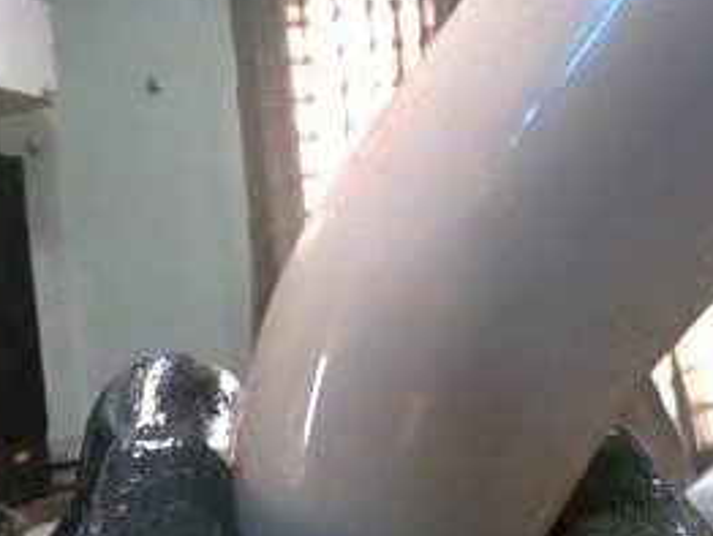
Operator: What is the distance between the camera and pixel [423, 469] (millimetres)?
Robot: The distance from the camera to pixel [423, 469] is 65 millimeters.
Operator: What is the distance between the camera and pixel [502, 458] (millimetres)?
Robot: The distance from the camera to pixel [502, 458] is 65 millimeters.
Operator: What is the distance between the camera and pixel [317, 453] (millimetres)?
Robot: The distance from the camera to pixel [317, 453] is 66 millimeters.
Operator: What is the distance between the camera and pixel [463, 529] (millimetres)?
Robot: The distance from the camera to pixel [463, 529] is 66 millimeters.
Operator: What is the distance between the camera and pixel [553, 85] (millimetres)?
Robot: The distance from the camera to pixel [553, 85] is 63 millimeters.
